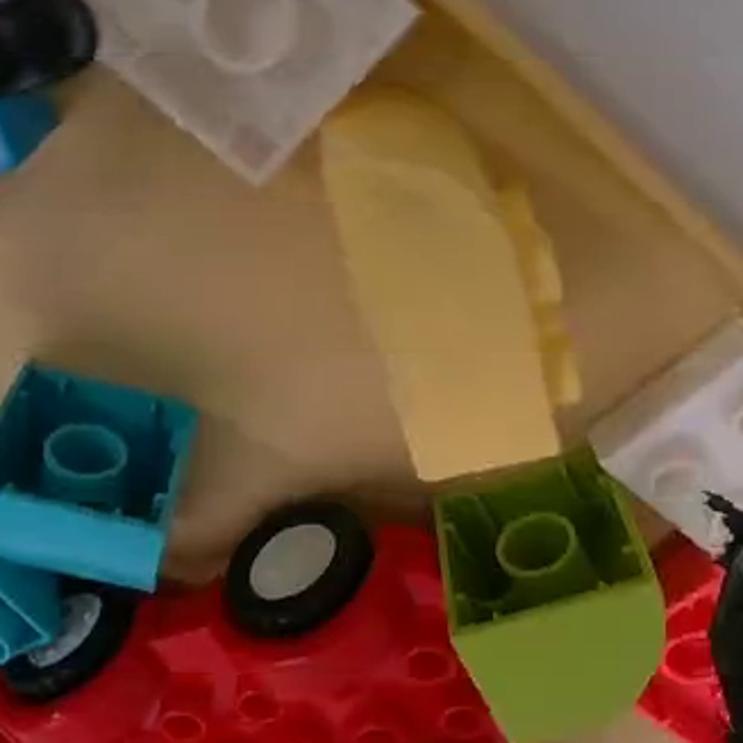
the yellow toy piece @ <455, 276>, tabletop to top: 3.3 cm
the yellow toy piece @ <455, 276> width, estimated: 2.5 cm
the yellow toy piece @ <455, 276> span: 5.3 cm
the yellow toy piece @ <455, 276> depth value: 11.0 cm
